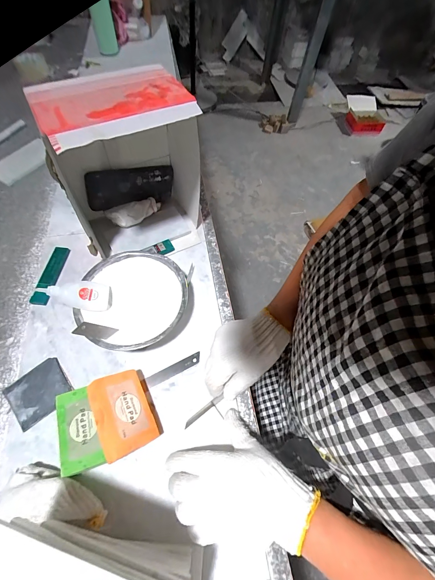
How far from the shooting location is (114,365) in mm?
416

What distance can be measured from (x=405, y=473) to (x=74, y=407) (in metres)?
0.354

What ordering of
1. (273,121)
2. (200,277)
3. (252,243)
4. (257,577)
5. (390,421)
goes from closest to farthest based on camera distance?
(390,421), (257,577), (200,277), (252,243), (273,121)

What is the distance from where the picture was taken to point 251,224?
1672mm

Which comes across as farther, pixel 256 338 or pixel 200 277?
pixel 200 277

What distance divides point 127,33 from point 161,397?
54.30 inches

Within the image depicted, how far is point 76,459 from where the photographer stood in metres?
0.327

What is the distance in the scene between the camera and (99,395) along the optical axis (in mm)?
343

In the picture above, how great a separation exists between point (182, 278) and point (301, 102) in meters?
2.558

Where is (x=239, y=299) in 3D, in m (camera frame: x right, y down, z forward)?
(0.102, 0.041, 1.287)

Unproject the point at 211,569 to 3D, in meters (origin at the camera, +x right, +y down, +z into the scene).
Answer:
(-0.007, 0.305, 0.310)

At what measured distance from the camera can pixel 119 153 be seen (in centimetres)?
44.4

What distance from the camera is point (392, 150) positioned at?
0.268 metres

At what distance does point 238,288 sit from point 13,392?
1039 mm

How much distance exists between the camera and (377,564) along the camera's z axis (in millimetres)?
241

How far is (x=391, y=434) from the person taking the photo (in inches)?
6.12

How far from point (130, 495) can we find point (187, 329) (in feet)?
0.725

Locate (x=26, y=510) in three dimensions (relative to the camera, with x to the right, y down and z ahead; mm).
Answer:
(-201, 232, 296)

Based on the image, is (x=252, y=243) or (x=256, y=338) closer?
(x=256, y=338)

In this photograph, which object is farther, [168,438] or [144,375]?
[144,375]

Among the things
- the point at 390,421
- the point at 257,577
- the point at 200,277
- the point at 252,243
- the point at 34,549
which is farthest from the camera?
the point at 252,243

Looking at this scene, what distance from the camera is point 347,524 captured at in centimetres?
26.3

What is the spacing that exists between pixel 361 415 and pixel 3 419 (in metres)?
0.446
